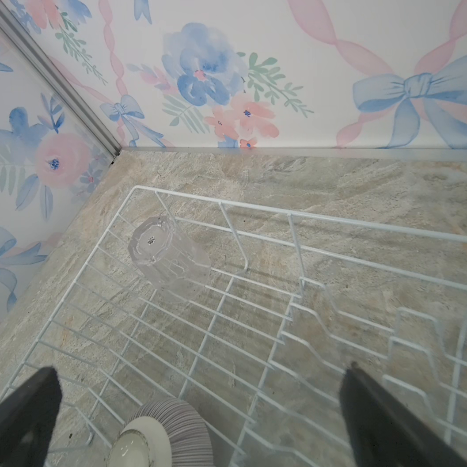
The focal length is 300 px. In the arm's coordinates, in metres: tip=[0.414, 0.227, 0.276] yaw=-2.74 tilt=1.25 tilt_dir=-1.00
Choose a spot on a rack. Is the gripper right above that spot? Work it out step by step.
Rack: pixel (465, 318)
Going straight down, the gripper lands at: (325, 460)
Offset right in the picture ~ 0.146 m
Offset up in the picture ~ 0.083 m
Picture right, in the arm's axes = (cos(yaw), sin(yaw)) = (cos(-2.74), sin(-2.74)) = (-0.920, -0.391)
Picture up, in the arm's axes = (-sin(yaw), cos(yaw)) = (0.391, -0.920)
Move = offset right * picture right + offset up * picture up = 0.146 * (-0.920, -0.391) + 0.083 * (0.391, -0.920) = (-0.102, -0.133) m
Goal = tip + move = (0.414, 0.227) + (-0.102, -0.133) = (0.312, 0.094) m
Distance to move = sqrt((-0.102)**2 + (-0.133)**2) = 0.168 m
Lined up (within 0.02 m)? 0.168 >= 0.02, so no
